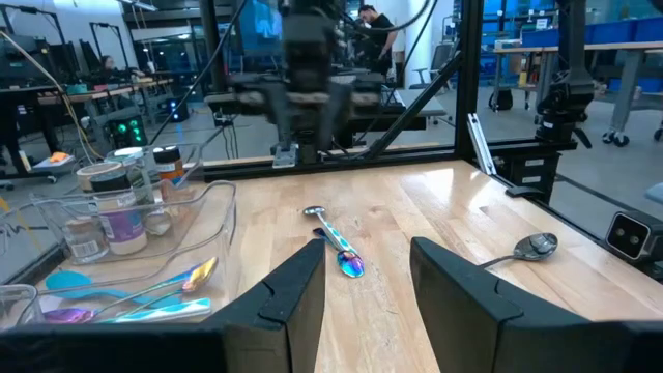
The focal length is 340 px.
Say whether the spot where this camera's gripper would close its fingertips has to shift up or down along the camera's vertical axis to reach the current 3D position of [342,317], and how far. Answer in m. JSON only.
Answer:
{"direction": "down", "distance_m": 0.110}

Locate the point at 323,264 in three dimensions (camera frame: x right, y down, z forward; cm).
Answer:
(-0.3, 2.1, 9.4)

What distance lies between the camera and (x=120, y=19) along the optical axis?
4588mm

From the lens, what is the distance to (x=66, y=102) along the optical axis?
3.46 m

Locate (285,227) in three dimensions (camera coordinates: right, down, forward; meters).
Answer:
(-0.077, 0.059, 0.527)

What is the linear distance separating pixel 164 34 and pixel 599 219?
5.40 meters

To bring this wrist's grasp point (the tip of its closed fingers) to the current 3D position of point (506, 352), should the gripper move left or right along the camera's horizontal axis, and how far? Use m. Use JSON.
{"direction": "right", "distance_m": 0.019}

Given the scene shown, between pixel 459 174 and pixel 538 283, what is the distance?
1.156ft

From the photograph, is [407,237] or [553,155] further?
[553,155]

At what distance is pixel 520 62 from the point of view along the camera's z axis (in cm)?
460.3

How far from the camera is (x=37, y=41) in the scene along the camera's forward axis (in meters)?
3.47

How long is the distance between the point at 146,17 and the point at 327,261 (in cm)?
555.8

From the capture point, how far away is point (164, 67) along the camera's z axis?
4722 millimetres

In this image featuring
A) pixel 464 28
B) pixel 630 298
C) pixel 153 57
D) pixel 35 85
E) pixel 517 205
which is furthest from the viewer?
pixel 153 57

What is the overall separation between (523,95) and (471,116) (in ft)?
16.19

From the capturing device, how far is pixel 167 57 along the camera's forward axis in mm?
4701

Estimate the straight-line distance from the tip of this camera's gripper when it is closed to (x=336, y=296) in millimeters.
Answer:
279

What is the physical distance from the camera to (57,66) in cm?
355.6

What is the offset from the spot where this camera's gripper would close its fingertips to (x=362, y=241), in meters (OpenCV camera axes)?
(0.029, 0.054, 0.363)

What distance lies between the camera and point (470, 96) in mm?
732

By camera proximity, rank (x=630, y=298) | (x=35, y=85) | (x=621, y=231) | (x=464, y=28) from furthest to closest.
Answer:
1. (x=35, y=85)
2. (x=464, y=28)
3. (x=621, y=231)
4. (x=630, y=298)

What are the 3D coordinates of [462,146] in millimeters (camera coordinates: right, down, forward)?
(296, -100, 774)

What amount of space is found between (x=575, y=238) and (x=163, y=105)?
532.4cm

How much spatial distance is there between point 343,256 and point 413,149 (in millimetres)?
463

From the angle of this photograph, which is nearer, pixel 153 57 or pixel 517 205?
pixel 517 205

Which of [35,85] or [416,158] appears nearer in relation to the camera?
[416,158]

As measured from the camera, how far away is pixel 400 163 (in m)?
0.77
